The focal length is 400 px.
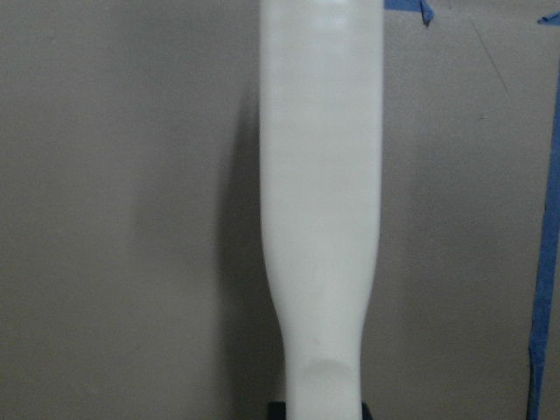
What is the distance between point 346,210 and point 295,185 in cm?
1.8

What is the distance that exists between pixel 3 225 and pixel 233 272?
14.9 centimetres

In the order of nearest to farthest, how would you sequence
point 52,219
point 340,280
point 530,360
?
point 340,280 → point 530,360 → point 52,219

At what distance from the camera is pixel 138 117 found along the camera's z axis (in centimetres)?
25.0

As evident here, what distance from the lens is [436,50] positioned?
0.791 feet

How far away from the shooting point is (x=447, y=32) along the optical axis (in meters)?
0.241

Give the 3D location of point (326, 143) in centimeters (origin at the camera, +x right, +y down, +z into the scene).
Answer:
(1.4, -2.0, 12.8)

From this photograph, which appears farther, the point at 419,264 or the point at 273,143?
the point at 419,264

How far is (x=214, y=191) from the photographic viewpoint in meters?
0.246

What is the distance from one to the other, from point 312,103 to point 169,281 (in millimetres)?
161

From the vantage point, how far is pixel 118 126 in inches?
9.88

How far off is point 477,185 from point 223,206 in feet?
0.494

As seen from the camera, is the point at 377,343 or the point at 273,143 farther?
the point at 377,343

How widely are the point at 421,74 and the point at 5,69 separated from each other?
0.260m

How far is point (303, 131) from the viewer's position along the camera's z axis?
0.128m

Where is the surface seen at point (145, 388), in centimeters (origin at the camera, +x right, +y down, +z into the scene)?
(-8.2, 10.9, 24.5)

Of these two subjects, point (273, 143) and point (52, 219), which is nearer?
point (273, 143)

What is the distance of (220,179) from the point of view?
0.807 ft

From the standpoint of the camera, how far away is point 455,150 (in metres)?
0.239

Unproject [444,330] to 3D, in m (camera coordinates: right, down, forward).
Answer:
(0.095, 0.071, 0.235)

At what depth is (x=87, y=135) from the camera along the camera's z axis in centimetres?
25.2

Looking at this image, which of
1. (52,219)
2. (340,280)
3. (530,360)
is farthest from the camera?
(52,219)

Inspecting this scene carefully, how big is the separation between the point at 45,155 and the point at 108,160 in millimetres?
41
